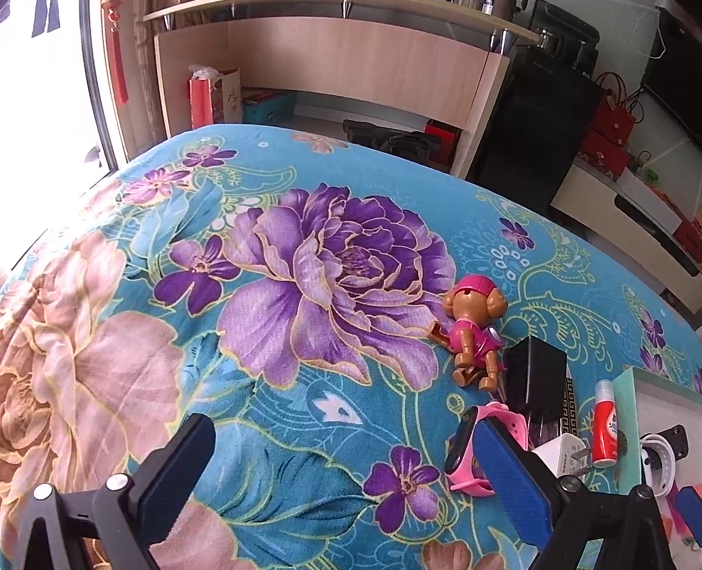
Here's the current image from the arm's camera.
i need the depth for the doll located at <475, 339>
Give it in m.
0.187 m
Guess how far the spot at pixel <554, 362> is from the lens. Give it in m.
0.180 m
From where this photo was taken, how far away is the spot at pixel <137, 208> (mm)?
253 mm
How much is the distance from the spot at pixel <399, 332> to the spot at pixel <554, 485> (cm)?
15.4 cm
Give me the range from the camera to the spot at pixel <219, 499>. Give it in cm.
12.0 cm
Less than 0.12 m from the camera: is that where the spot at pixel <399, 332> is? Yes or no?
no
